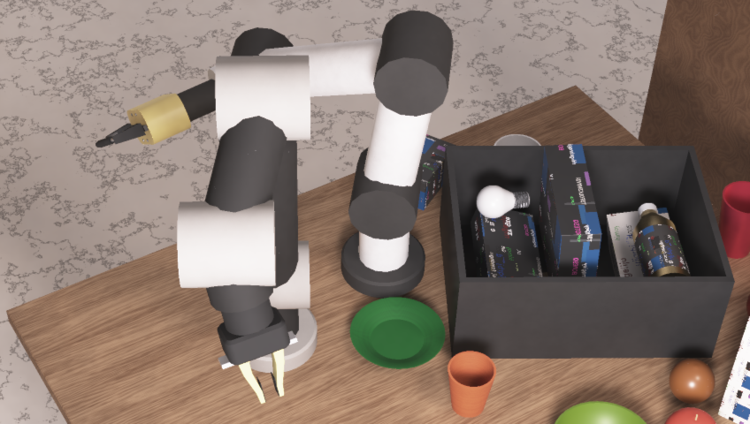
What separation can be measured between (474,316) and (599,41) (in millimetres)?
2264

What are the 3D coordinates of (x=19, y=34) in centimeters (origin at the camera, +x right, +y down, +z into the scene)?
(-105.4, -52.9, 406.3)

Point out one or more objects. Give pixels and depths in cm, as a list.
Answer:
- ball (692, 381): 199.1 cm

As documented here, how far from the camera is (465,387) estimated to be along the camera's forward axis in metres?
1.943

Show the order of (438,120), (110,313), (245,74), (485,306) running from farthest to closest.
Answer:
(438,120) > (110,313) > (485,306) > (245,74)

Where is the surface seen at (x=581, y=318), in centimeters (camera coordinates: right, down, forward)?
(30.6, 15.8, 202.9)

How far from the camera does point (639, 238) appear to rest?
2.101 metres

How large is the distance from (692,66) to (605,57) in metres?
1.472

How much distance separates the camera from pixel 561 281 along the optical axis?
1.974 meters

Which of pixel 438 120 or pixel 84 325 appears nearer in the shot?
pixel 84 325

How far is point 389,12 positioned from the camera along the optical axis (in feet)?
13.754

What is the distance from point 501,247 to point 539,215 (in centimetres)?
17.5

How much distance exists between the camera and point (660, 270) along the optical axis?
6.643 ft

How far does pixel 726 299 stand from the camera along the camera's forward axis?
201.0 centimetres

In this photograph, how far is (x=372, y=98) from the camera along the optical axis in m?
3.889

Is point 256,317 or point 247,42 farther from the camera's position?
point 247,42

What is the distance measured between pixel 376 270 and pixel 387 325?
0.311 ft

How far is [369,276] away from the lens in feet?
7.079
